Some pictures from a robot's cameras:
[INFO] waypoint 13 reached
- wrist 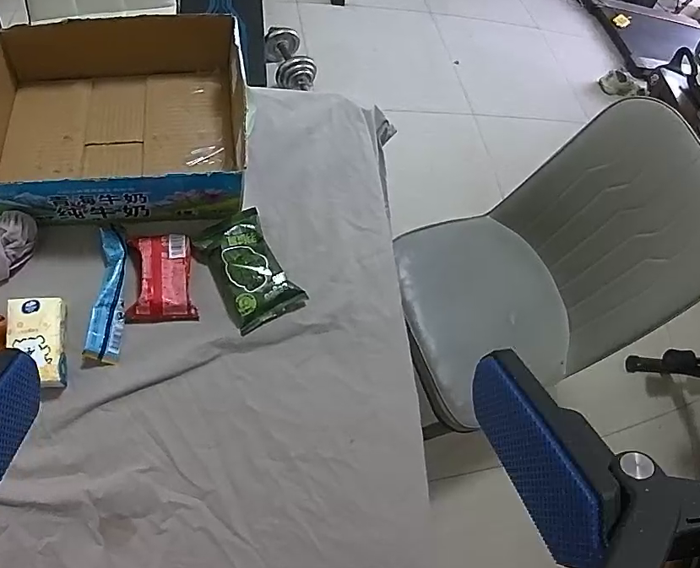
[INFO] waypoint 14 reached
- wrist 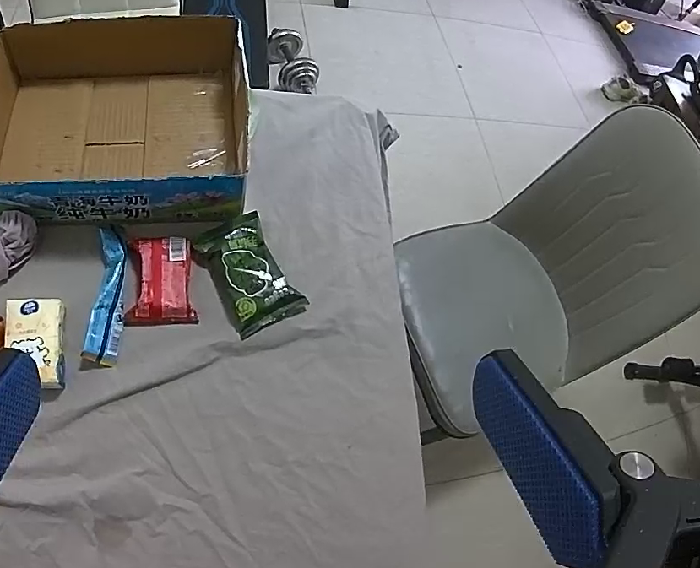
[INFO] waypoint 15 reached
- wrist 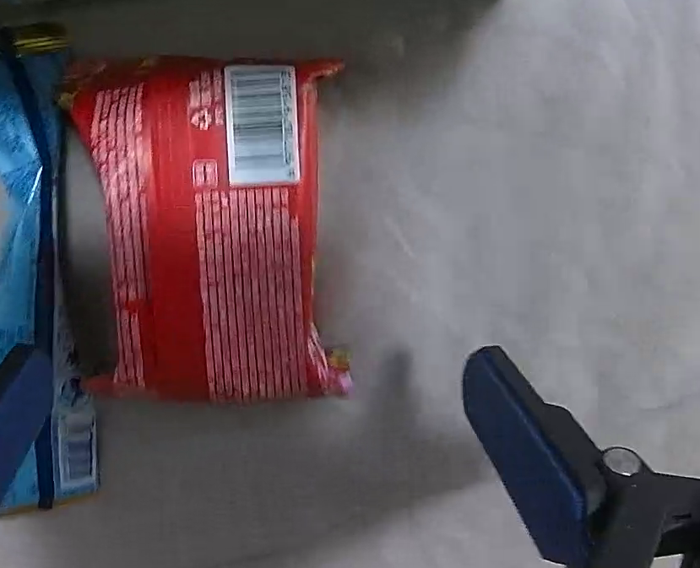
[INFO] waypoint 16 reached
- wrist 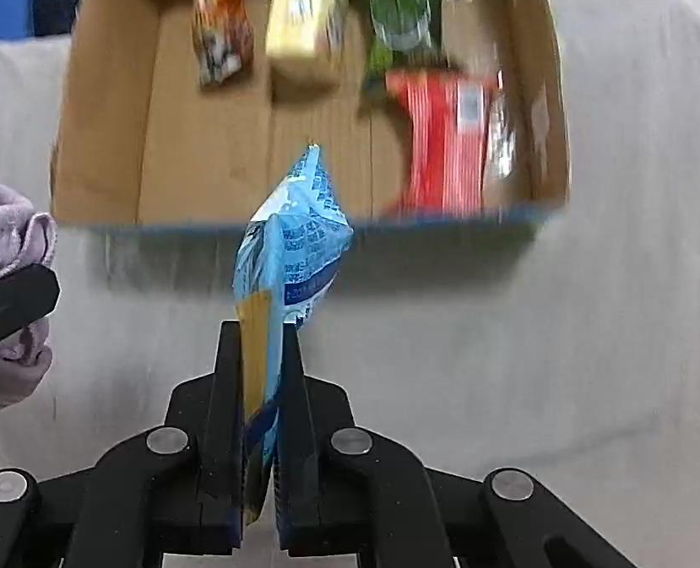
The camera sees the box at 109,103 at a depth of 35.8 centimeters.
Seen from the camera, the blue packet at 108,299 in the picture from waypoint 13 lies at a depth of 50.3 centimeters.
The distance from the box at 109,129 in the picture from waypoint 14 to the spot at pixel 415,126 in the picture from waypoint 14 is 123.1 centimeters.
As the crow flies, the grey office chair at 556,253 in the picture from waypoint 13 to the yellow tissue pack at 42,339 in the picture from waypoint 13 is 91.3 centimeters.
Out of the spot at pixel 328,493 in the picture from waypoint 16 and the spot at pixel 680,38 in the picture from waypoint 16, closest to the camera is the spot at pixel 328,493 in the picture from waypoint 16.
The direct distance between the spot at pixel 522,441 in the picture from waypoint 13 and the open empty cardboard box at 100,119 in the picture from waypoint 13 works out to 66.1 centimeters.
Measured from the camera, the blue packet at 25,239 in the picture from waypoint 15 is 11.9 centimeters away.
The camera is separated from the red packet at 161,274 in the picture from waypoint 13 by 52.6 centimeters.
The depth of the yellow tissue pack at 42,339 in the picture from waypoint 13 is 45.1 centimeters.
